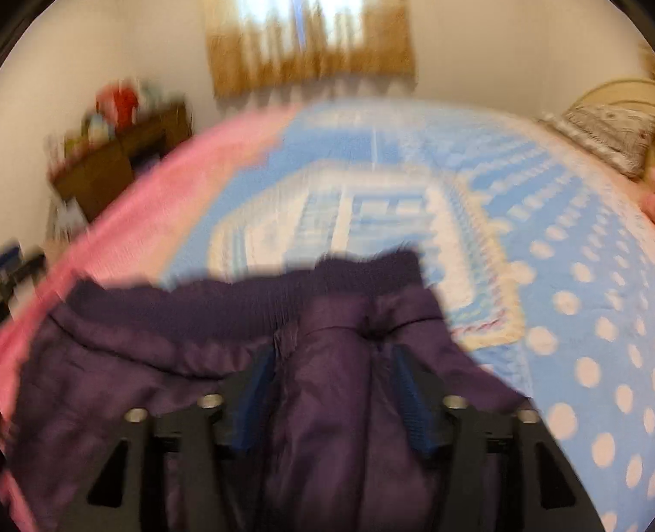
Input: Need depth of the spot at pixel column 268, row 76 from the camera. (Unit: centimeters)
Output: Around 146.3 cm.
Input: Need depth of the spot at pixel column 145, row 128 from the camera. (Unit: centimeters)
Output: Around 129.1 cm.
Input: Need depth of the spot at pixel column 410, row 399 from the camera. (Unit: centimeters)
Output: Around 7.8 cm.
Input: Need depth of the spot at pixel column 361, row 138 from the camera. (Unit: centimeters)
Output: Around 54.1 cm.
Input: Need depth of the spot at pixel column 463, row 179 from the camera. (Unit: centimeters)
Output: Around 36.5 cm.
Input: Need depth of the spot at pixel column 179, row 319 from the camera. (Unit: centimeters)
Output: Around 16.7 cm.
